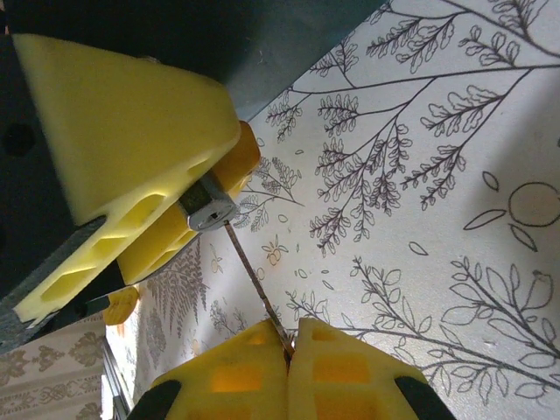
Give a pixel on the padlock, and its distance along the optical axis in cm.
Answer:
[208,208], 8.1 cm

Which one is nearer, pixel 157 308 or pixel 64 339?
pixel 157 308

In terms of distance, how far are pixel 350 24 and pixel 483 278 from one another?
0.244 feet

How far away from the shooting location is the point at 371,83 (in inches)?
3.88

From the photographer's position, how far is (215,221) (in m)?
0.089

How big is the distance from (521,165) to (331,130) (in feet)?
0.192

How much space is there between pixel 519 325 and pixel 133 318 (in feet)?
1.368

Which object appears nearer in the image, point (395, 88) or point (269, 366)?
point (269, 366)

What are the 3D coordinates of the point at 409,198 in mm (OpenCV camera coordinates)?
(33, -3, 88)

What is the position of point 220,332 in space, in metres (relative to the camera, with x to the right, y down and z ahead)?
(-0.035, 0.069, 0.191)

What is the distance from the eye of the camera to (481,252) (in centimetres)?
7.4

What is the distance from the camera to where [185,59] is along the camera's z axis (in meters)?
0.084

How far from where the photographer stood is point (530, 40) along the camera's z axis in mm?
66

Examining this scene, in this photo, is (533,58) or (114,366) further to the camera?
(114,366)

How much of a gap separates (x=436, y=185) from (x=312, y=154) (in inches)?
1.93

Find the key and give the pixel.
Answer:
[254,280]

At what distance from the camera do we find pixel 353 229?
10.5 cm

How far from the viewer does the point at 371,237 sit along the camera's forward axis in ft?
0.326

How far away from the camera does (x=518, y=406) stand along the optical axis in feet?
0.224
